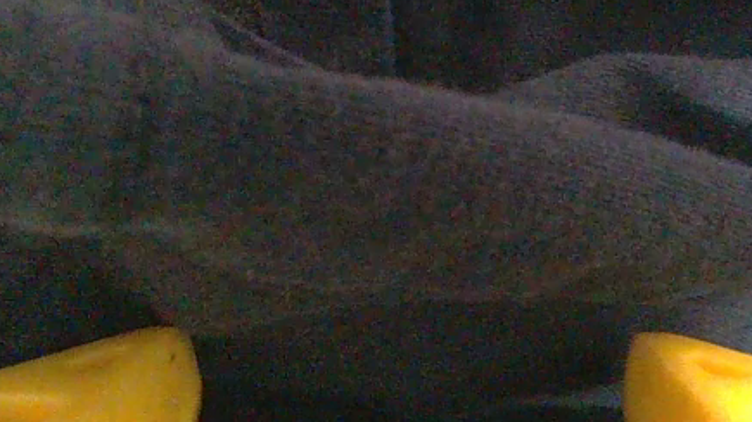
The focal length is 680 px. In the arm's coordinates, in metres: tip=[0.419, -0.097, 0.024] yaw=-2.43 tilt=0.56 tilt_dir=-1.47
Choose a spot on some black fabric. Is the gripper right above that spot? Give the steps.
Black fabric: at (419, 51)
Where the gripper would land: (407, 364)
Gap right in the image ≈ 0.004 m
Gap up in the image ≈ 0.044 m
Image right, in the arm's axes = (cos(yaw), sin(yaw)) = (cos(-2.43), sin(-2.43)) = (-0.757, -0.653)
Image up, in the arm's axes = (-sin(yaw), cos(yaw)) = (0.653, -0.757)
Move = gap right × image right + gap up × image up = 0.004 × (-0.757, -0.653) + 0.044 × (0.653, -0.757) = (0.026, -0.036) m
Target = tip + move = (0.419, -0.097) + (0.026, -0.036) = (0.445, -0.133) m
Length of the move = √(0.026² + (-0.036)²) = 0.044 m
Lined up (within 0.02 m)? 0.044 ≥ 0.02, so no
